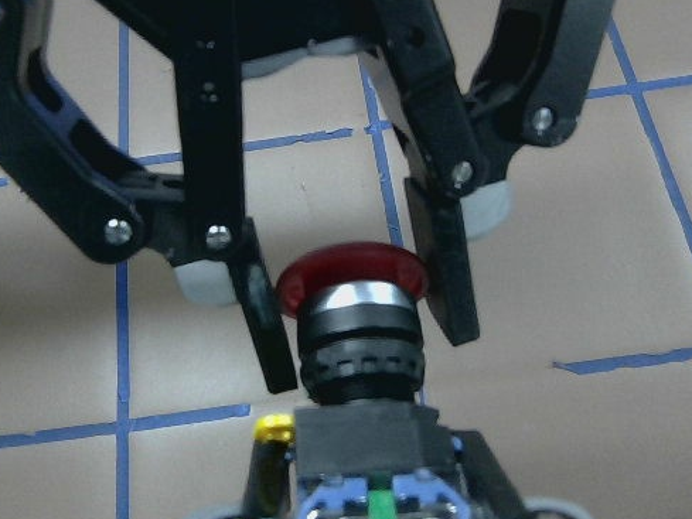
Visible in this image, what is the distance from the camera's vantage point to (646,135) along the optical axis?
1.811 ft

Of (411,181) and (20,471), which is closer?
(411,181)

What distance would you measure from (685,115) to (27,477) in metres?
0.59

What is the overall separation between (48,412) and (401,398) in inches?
16.56

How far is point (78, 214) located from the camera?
122 millimetres

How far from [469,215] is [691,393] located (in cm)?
40.6

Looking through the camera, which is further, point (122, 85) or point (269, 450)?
point (122, 85)

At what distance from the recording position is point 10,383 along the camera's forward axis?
1.619 ft

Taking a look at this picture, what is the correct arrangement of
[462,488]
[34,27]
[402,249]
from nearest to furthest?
[34,27] < [462,488] < [402,249]

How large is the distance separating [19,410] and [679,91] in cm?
59.4

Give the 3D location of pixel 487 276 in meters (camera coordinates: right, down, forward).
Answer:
(0.109, 0.013, 0.511)

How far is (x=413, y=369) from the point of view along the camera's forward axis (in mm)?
148

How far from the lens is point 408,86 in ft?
0.40

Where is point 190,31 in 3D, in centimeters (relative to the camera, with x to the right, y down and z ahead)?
(-2.7, -3.9, 11.1)

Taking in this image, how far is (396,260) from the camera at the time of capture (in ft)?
0.52

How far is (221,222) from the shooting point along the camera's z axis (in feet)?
0.42

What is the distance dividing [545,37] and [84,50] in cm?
58.6

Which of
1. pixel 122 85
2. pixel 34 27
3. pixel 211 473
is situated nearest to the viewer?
pixel 34 27

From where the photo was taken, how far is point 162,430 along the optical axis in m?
0.48

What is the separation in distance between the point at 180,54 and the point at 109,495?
1.399 ft

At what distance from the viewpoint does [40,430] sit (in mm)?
480

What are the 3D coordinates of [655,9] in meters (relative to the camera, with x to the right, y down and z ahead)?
(0.281, -0.228, 0.598)

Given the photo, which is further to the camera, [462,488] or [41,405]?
[41,405]
